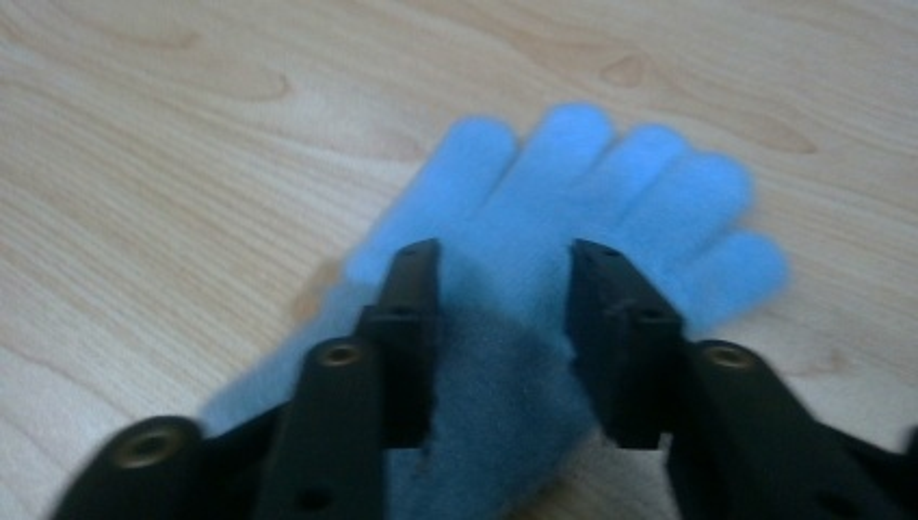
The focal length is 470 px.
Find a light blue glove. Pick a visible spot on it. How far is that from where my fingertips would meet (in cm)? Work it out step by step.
Where the fingertips would meet: pixel (495, 287), depth ≈ 11.2 cm
Light blue glove: pixel (639, 193), depth ≈ 10.7 cm
Ahead = object depth - fingertip depth = 10.7 - 11.2 = -0.5 cm
Right of the fingertips ≈ 3.2 cm
Down from the fingertips ≈ -2.1 cm
Total distance = √(ahead² + right² + down²) = √((-0.5)² + 3.2² + (-2.1)²) = 3.9 cm
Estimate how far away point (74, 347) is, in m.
0.115
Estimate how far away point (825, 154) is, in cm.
13.1
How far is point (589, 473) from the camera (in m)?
0.089
